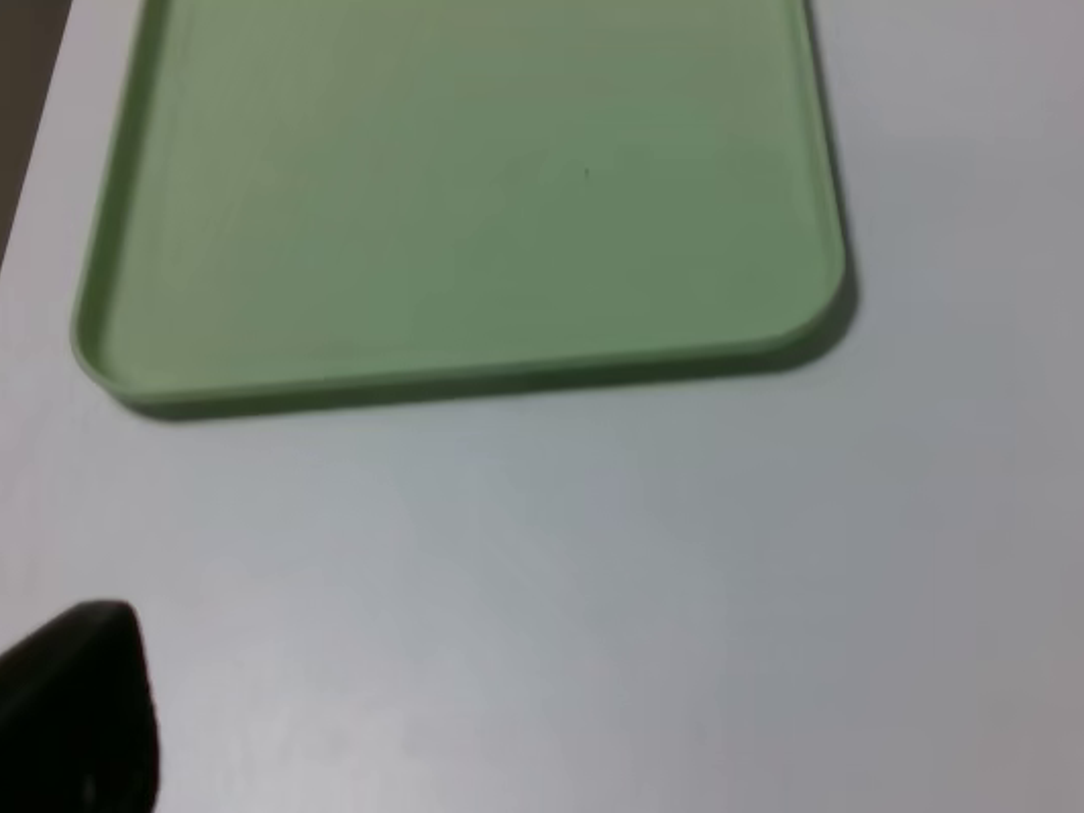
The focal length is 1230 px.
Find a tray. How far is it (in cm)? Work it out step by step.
Location: (463, 143)
Edges: (113, 147), (832, 147)
Span in pixels = 832 − 113 = 719 px
Physical span ≈ 26.3 cm
Depth = focal length × physical span / span in pixels = 1230 × 26.3 / 719 = 45.0 cm
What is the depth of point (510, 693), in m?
0.352
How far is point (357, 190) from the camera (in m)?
0.447
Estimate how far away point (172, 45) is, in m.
0.494
